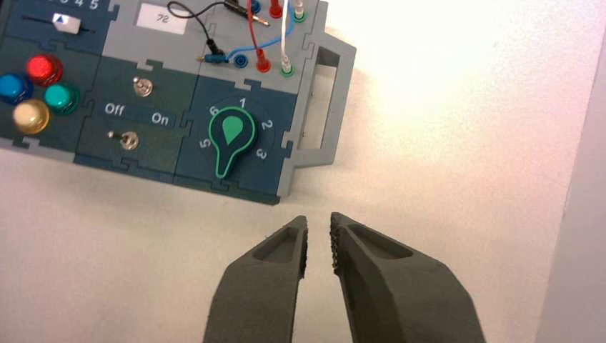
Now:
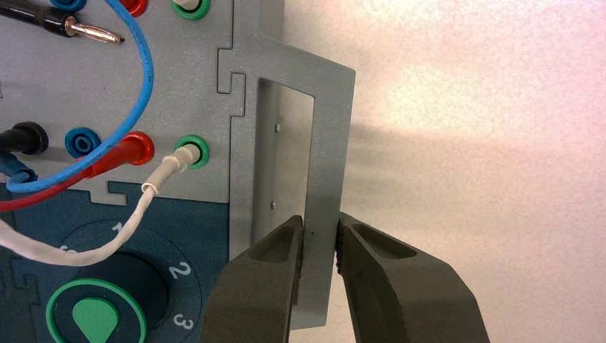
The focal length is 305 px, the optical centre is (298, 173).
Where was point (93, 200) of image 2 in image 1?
[235, 86]
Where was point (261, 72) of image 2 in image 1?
[321, 44]
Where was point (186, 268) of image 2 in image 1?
[270, 123]
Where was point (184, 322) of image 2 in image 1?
[261, 154]
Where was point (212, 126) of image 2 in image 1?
[297, 61]
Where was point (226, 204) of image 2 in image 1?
[296, 95]
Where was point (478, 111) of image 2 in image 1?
[412, 101]
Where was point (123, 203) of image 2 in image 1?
[249, 89]
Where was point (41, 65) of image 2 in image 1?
[234, 30]
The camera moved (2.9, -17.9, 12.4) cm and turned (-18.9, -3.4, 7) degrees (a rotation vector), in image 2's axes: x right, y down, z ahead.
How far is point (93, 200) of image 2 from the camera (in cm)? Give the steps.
Match in image 1: (235, 86)
Lens distortion: small
With the camera's turn undone = (235, 86) rotated by (18.9, 3.4, -7) degrees = (227, -28)
Parallax in y = -28 - 200 = -228 px
Pixels from centre = -28 - 173 = -201 px
Depth = (focal length * move down - pixels from centre * move ahead) / parallax = (305 * (-17.9) - (-201) * 12.4) / (-228) = (-5459.5 - (-2492.4)) / (-228) = -2967.1 / (-228) = 13.0 cm
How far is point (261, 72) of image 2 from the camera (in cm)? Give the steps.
Match in image 1: (321, 44)
Lens distortion: small
With the camera's turn undone = (321, 44) rotated by (18.9, 3.4, -7) degrees = (320, -105)
Parallax in y = -105 - 72 = -177 px
Pixels from centre = -105 - 173 = -278 px
Depth = (focal length * move down - pixels from centre * move ahead) / parallax = (305 * (-17.9) - (-278) * 12.4) / (-177) = (-5459.5 - (-3447.2)) / (-177) = -2012.3 / (-177) = 11.4 cm
